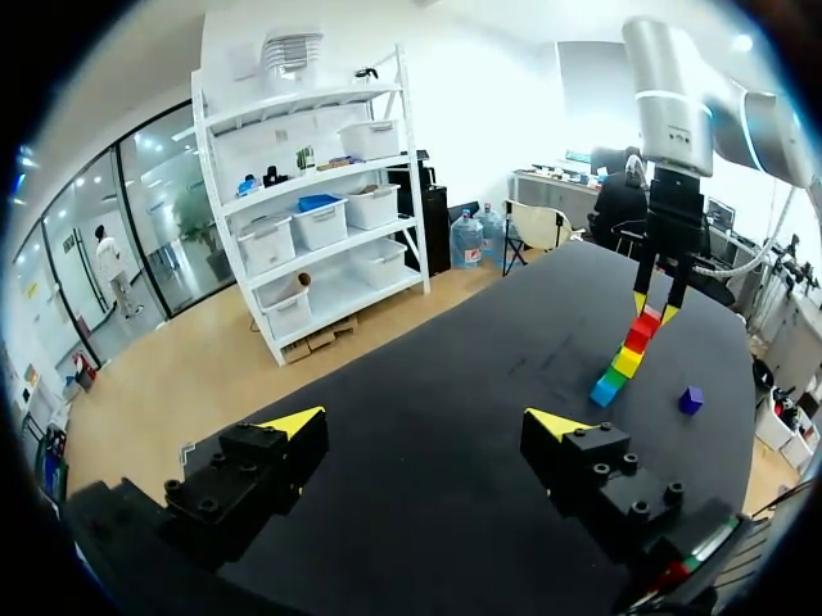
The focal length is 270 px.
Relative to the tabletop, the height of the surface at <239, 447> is 9.4 inches.
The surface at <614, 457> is 8.9 inches above the tabletop.
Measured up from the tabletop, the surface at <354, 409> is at 0.0 inches.
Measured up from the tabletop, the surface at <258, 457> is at 9.3 inches.
